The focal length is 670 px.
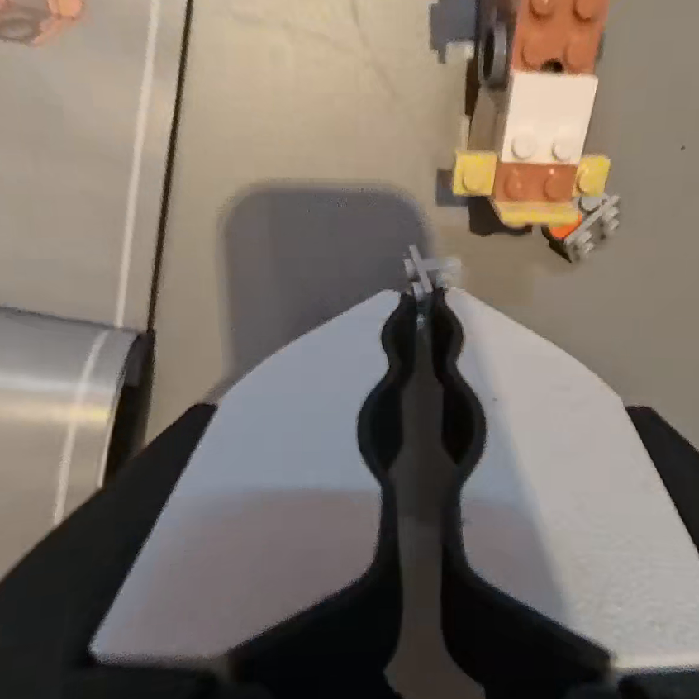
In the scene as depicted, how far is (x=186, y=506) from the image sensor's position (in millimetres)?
81

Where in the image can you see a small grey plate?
(430,273)

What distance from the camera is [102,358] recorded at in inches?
5.59

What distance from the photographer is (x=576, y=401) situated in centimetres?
9.2

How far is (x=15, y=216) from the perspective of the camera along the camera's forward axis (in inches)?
5.97

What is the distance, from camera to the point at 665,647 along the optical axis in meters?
0.06

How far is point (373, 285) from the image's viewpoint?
16.4 centimetres
